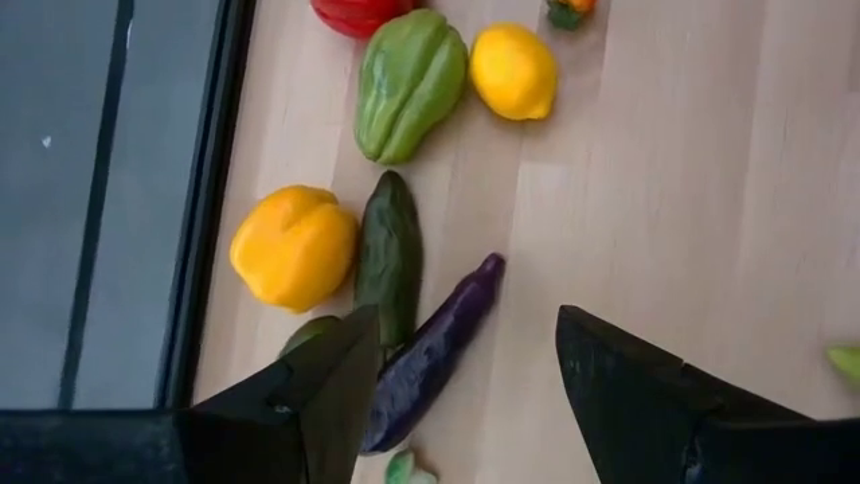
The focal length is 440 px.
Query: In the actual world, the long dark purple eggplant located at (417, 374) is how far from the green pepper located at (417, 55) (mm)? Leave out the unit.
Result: 203
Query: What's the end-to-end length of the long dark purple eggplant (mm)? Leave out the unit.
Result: 158
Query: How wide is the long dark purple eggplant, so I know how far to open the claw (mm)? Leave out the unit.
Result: 33
